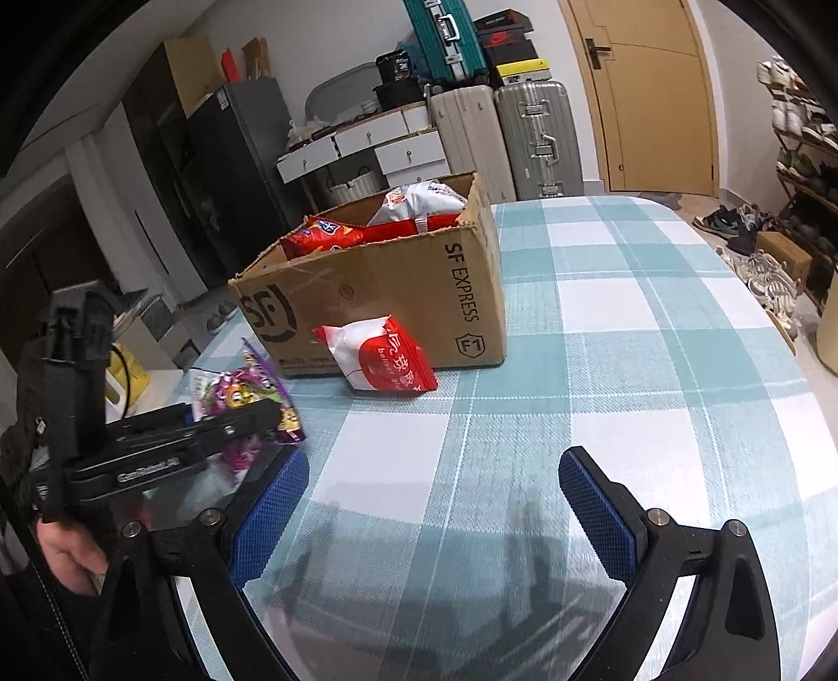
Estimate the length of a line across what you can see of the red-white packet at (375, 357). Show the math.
True span ≈ 5.6 cm
Opposite edges: (370, 318), (381, 393)
Apparent span = √((381 - 370)² + (393 - 318)²) = 76 px
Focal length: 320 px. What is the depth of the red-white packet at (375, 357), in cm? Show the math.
Depth = focal length × true span / apparent span = 320 × 5.6 / 76 = 23.6 cm
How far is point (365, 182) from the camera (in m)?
1.871
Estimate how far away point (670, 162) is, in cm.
147.2
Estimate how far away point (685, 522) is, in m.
0.114
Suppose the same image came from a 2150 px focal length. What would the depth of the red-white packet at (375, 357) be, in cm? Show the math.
Depth = focal length × true span / apparent span = 2150 × 5.6 / 76 = 158.4 cm
